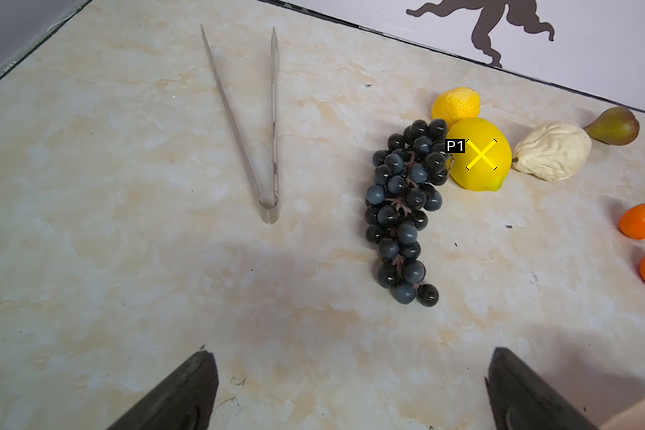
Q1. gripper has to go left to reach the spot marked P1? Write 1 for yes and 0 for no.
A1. 0

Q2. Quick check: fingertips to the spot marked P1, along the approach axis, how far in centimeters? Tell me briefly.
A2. Approximately 21.9cm.

